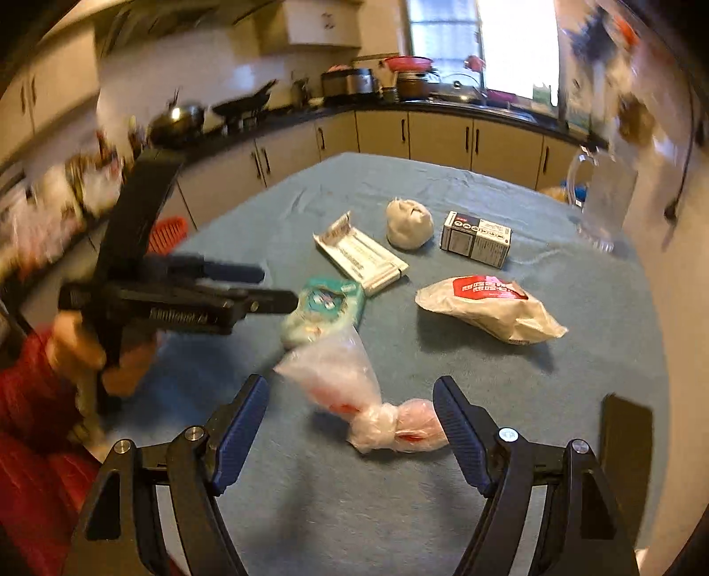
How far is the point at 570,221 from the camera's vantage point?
34.1cm

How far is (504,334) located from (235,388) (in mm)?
223

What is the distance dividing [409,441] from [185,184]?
107.7cm

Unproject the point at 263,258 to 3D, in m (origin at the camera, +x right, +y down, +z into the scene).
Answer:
(-0.106, -0.059, 0.321)

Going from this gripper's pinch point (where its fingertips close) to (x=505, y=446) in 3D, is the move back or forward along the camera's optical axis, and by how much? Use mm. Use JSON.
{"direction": "back", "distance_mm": 71}

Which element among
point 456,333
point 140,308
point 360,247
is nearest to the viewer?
point 140,308

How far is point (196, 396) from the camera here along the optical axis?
0.195m

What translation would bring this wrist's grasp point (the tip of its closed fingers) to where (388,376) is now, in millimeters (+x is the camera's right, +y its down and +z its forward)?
(29, 17, 70)

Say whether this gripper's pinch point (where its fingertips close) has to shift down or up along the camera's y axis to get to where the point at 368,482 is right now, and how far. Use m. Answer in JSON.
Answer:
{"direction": "down", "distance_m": 0.075}

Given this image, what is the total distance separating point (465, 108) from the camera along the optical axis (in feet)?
3.357

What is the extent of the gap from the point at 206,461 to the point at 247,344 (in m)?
0.177

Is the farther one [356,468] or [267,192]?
[267,192]

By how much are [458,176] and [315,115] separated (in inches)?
42.60

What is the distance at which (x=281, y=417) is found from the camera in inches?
7.16

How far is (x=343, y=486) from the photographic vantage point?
0.145m

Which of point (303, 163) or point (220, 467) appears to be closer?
point (220, 467)

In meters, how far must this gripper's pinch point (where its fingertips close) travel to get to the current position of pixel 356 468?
0.072

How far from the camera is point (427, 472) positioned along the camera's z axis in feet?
0.479

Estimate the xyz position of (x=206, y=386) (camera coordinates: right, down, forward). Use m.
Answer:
(-0.122, 0.069, 0.202)

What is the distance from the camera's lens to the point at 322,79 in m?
1.277

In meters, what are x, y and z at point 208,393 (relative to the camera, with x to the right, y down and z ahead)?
(-0.118, 0.073, 0.197)

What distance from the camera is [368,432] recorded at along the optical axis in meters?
0.128

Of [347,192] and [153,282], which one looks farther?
[347,192]

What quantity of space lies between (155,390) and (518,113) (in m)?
1.852

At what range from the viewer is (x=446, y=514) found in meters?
0.123

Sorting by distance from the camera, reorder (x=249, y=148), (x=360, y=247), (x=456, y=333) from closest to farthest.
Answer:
(x=456, y=333)
(x=360, y=247)
(x=249, y=148)
